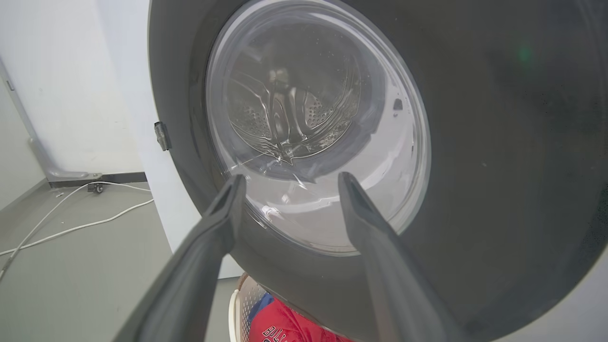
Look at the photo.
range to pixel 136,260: 70.6 cm.
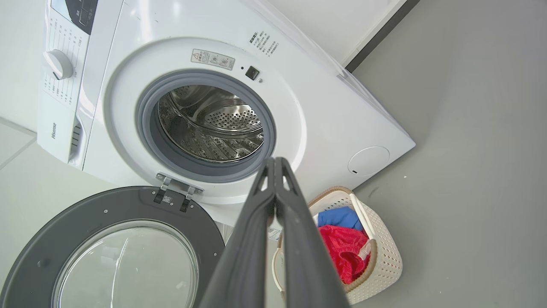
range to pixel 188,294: 52.9 cm.
